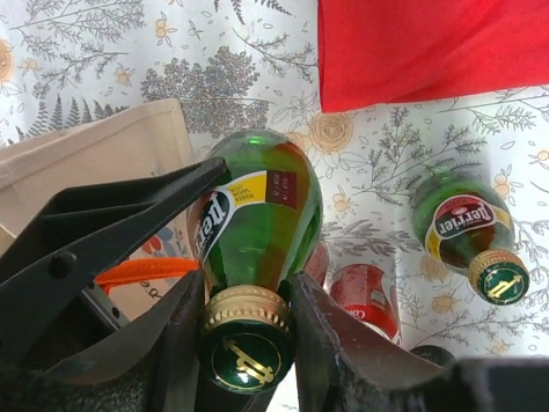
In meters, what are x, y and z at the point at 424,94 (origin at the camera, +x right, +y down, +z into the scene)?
(0.127, -0.095, 0.393)

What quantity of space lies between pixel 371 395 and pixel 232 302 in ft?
0.244

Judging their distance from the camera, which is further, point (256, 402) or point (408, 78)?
point (408, 78)

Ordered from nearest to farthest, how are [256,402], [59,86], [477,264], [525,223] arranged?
[256,402] → [477,264] → [525,223] → [59,86]

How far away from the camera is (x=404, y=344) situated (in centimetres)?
45.8

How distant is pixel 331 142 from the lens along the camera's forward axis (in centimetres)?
42.7

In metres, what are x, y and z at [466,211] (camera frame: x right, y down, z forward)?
(0.125, 0.003, 0.302)

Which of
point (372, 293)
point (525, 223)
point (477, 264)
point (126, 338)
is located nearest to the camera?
point (126, 338)

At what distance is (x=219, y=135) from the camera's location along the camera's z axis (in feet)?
1.461

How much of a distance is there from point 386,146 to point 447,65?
0.083 meters

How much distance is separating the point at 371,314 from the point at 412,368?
0.936ft

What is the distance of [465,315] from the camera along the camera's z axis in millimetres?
440

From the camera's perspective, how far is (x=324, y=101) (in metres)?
0.402

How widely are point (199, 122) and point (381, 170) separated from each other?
0.180 m

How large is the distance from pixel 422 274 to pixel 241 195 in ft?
1.018

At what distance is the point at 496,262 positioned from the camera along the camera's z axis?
0.241 m

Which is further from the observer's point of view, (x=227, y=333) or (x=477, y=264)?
(x=477, y=264)

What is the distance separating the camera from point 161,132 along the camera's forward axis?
0.441m

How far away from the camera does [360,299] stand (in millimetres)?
362

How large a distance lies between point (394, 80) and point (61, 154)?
10.64 inches

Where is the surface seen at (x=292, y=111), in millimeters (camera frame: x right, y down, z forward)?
(16, -88, 427)

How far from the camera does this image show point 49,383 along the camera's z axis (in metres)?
0.041

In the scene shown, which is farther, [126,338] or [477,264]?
[477,264]
